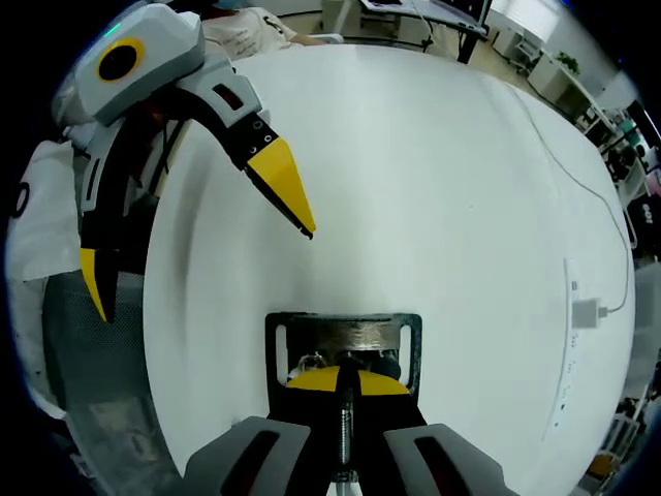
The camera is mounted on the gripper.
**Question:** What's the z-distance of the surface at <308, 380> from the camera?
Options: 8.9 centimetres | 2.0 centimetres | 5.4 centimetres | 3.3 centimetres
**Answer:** 8.9 centimetres

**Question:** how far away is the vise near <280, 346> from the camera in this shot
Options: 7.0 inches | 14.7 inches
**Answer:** 7.0 inches

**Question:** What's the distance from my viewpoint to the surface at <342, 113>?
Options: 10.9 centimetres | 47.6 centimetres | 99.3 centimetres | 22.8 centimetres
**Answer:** 22.8 centimetres

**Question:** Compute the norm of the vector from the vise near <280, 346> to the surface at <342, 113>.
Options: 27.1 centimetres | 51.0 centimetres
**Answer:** 27.1 centimetres

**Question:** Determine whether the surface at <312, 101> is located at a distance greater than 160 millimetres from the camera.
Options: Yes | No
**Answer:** Yes

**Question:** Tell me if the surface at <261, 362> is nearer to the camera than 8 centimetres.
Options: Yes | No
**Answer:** No

